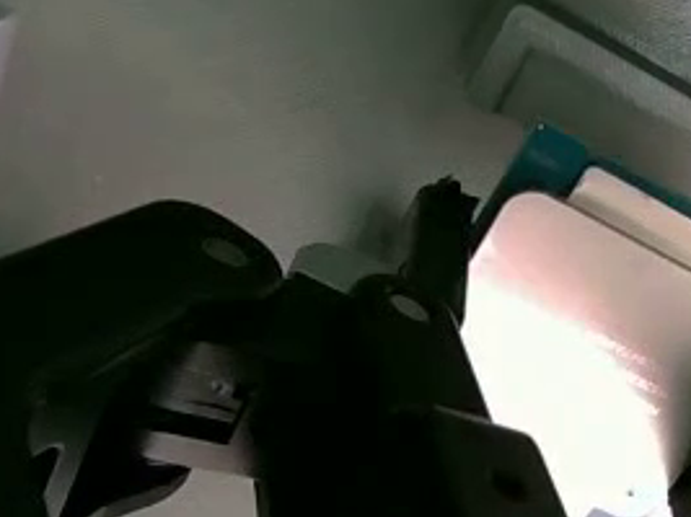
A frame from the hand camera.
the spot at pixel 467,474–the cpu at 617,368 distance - 6.5 cm
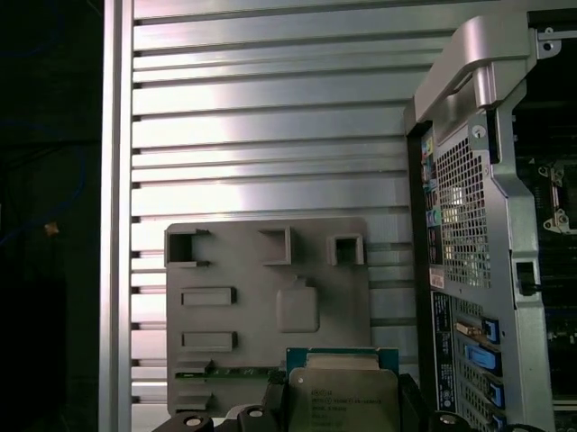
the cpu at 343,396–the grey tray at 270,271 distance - 24.6 cm
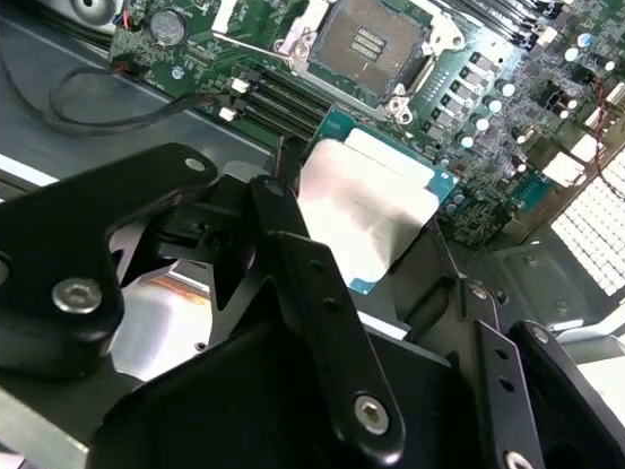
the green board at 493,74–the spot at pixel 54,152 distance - 25.3 cm
